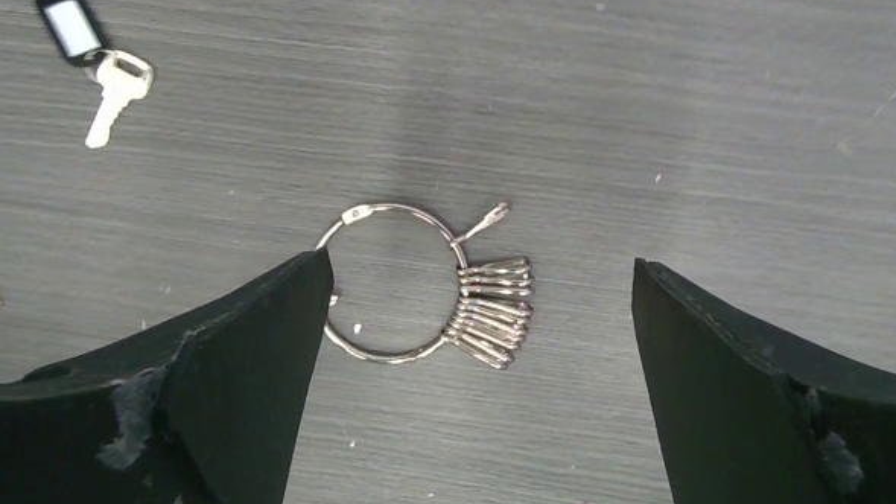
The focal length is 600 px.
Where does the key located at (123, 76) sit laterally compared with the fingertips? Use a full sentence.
In the left-right direction, the key located at (123, 76) is displaced from the claw by 7.3 in left.
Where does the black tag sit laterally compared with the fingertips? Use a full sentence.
In the left-right direction, the black tag is displaced from the claw by 8.3 in left.
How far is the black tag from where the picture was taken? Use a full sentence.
The distance between the lens and the black tag is 11.7 in.
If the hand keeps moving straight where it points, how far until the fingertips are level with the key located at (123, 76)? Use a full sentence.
For the fingertips to be even with the key located at (123, 76), the arm must advance 6.3 in.
